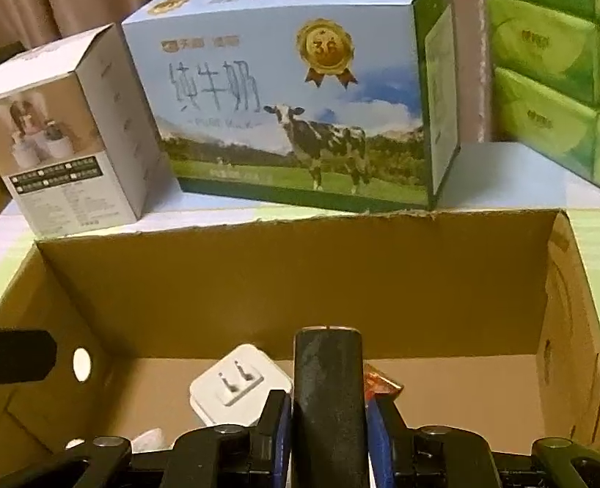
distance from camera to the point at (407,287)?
32.4 centimeters

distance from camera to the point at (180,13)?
43.4 centimeters

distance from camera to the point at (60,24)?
139.5 centimeters

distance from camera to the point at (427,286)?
32.0 centimeters

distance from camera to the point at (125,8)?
140.0 centimeters

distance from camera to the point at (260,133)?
48.7 centimeters

